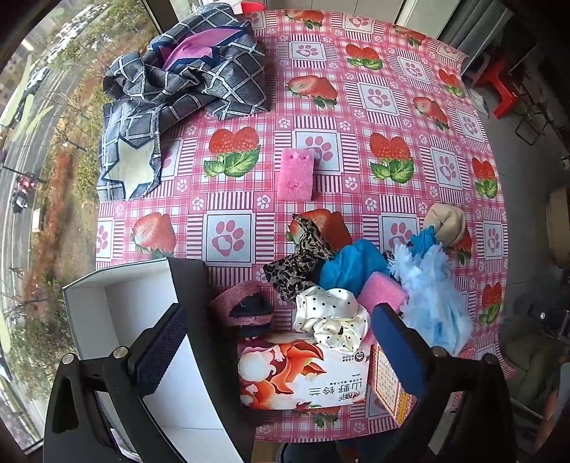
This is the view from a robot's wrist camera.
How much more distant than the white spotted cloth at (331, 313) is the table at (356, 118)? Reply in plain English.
110 mm.
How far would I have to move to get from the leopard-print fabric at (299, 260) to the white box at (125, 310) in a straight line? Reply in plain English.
Estimated: 286 mm.
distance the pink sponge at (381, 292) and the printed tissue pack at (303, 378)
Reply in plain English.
Looks like 124 mm.
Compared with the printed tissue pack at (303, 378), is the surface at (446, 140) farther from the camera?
Yes.
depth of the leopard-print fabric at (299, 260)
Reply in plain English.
Its depth is about 242 mm.
